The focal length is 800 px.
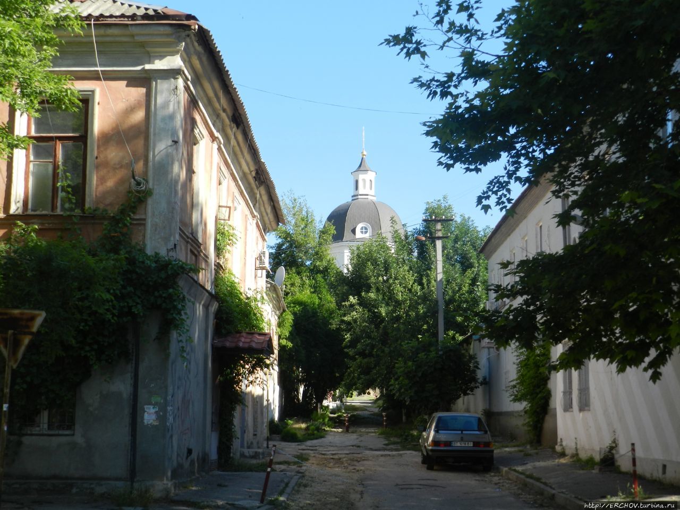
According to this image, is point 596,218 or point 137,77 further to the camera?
point 137,77

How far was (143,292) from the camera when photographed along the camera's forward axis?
13.0 meters

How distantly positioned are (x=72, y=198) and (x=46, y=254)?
7.77 ft

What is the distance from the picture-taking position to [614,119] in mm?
10688

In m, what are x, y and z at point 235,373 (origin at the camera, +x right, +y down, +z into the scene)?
(-2.40, 2.70, 18.41)

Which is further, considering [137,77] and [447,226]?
[447,226]

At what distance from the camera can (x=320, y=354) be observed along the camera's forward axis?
160ft

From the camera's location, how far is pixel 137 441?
12984 millimetres

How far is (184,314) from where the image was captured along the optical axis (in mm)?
14117

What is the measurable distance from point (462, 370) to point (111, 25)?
22317 millimetres

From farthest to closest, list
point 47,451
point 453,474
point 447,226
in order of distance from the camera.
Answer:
point 447,226 > point 453,474 > point 47,451

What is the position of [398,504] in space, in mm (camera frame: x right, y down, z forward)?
(997, 4235, 13664)

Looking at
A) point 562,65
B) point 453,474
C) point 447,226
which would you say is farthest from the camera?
point 447,226

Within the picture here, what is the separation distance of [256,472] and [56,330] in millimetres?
7608

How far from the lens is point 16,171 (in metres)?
13.7

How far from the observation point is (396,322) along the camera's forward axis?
4281 cm

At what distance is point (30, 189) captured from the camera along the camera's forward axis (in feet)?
45.3

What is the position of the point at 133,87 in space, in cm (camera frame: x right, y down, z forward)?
(-357, -290, 1391)

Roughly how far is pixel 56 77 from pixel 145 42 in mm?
2980

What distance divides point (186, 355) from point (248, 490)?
2625 millimetres

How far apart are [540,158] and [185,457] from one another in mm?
8094

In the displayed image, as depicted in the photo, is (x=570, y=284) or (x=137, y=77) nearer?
(x=570, y=284)

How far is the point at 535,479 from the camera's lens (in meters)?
16.5
